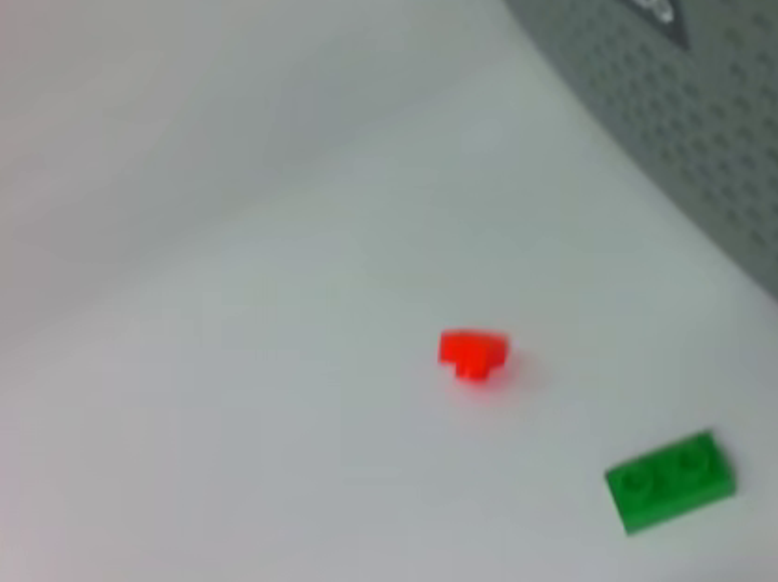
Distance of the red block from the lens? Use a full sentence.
Along the camera's viewing axis, the red block is 337 mm out.
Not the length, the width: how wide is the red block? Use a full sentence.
The span of the red block from edge to edge is 14 mm.
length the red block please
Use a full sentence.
The real-world length of the red block comes to approximately 20 mm.
